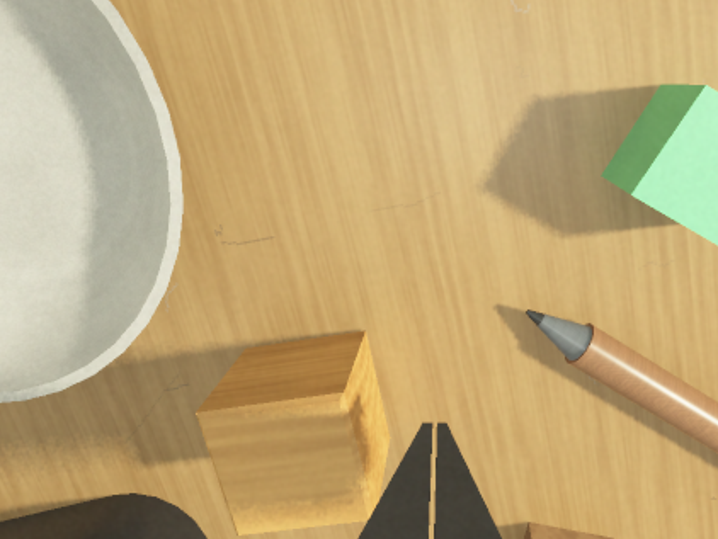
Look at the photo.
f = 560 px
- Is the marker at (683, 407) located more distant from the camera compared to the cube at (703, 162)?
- Yes.
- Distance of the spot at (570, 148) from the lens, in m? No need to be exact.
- That's 0.15 metres.
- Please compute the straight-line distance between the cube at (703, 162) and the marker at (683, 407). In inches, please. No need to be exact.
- It comes to 3 inches.
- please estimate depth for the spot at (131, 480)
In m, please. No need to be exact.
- About 0.21 metres from the camera.
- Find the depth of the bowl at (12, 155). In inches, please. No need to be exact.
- Depth: 7 inches.
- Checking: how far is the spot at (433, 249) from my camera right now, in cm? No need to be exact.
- 17 centimetres.
